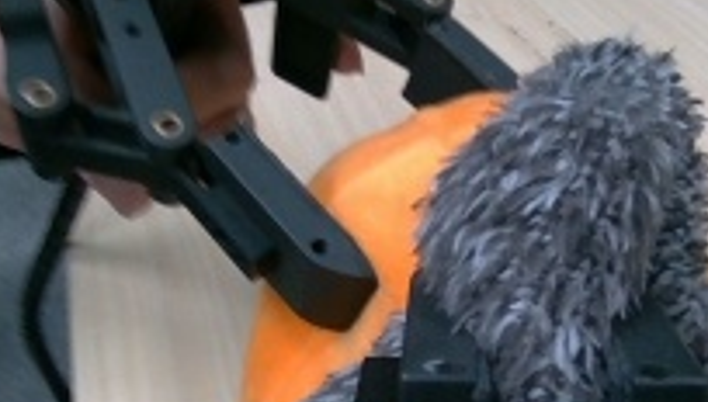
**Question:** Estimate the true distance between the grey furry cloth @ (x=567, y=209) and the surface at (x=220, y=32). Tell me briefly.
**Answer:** 14.9 cm or so.

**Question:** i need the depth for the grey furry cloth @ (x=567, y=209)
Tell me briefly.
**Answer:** Maybe 7.8 cm.

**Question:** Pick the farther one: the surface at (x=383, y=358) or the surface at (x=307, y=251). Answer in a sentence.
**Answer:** That would be the surface at (x=307, y=251).

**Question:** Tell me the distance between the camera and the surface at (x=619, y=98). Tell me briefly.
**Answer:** Estimated at 8.1 cm.

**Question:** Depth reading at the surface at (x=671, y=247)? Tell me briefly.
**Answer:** Roughly 8.6 cm.

